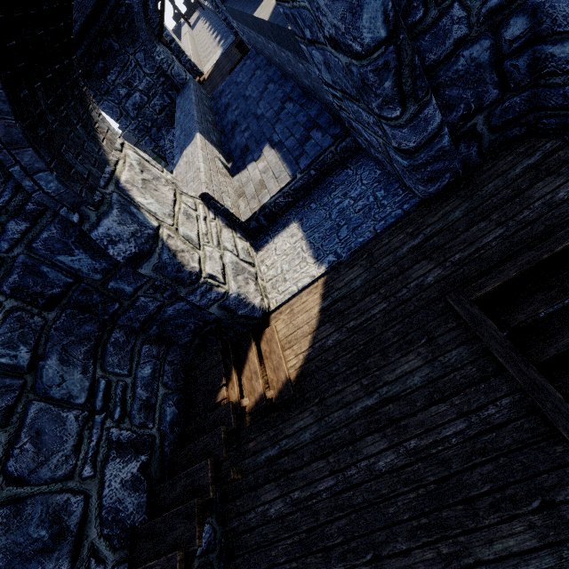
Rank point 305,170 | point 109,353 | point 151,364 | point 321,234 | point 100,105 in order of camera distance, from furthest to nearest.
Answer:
point 100,105 → point 305,170 → point 321,234 → point 151,364 → point 109,353

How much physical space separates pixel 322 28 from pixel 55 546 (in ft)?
17.5

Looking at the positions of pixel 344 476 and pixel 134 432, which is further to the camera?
pixel 134 432

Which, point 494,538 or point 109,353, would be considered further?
point 109,353

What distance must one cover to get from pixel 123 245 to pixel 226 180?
413cm

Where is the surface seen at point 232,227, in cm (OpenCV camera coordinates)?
(-105, -115, 573)

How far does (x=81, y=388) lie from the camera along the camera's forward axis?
3328mm

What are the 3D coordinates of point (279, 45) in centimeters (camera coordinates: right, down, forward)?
(-10, -487, 580)

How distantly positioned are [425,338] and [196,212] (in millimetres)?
3908

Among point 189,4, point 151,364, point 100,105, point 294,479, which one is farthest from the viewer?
point 189,4

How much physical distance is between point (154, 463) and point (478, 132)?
5675 mm

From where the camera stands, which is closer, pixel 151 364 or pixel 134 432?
pixel 134 432

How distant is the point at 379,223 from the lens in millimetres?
4320

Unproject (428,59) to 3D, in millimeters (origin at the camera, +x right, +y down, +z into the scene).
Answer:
(1413, -2205, 2783)

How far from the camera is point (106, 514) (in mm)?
2836

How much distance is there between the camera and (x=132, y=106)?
1205 cm

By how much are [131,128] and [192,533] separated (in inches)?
586

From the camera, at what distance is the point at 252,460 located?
152 inches

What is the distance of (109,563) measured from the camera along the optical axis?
2648 millimetres

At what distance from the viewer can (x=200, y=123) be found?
8148 mm

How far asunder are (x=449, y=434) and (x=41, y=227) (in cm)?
459

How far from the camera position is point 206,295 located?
394 centimetres

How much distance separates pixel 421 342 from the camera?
3189 millimetres
